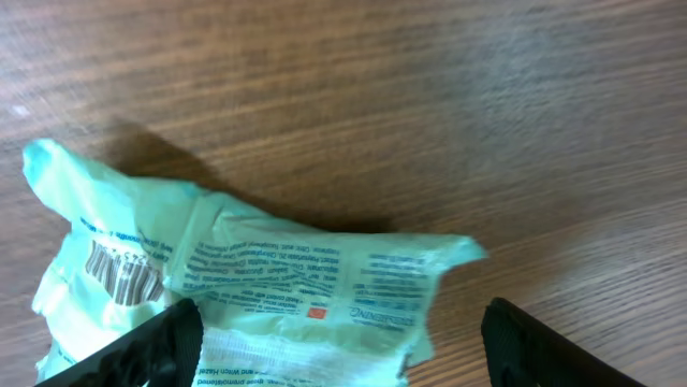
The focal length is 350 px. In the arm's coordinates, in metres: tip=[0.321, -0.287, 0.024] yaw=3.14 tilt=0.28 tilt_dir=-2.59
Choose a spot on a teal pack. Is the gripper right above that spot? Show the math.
Teal pack: pixel (311, 296)
Where the gripper would land: (333, 298)
Error right in the picture ≈ -0.006 m
Error up in the picture ≈ 0.001 m
Picture right, in the arm's axes = (cos(yaw), sin(yaw)) = (cos(3.14), sin(3.14)) = (-1.000, 0.002)
Picture up, in the arm's axes = (-sin(yaw), cos(yaw)) = (-0.002, -1.000)
Move = error right × picture right + error up × picture up = -0.006 × (-1.000, 0.002) + 0.001 × (-0.002, -1.000) = (0.006, -0.001) m
Target = tip + move = (0.321, -0.287) + (0.006, -0.001) = (0.327, -0.288) m
Length of the move = √(0.006² + (-0.001)²) = 0.006 m
Lined up (within 0.02 m)? 0.006 < 0.02, so yes
